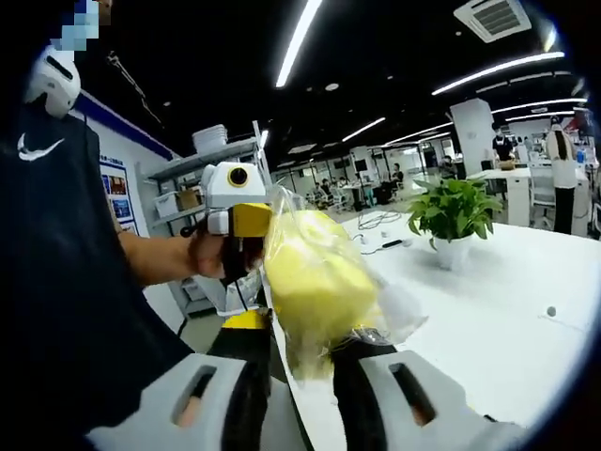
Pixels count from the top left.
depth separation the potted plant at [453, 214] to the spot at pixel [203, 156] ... 1.30 meters.
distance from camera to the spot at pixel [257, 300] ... 1.08 meters.
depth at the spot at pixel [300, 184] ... 5.64 meters.
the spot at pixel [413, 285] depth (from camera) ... 0.57 meters.
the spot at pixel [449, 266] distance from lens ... 0.56 meters.
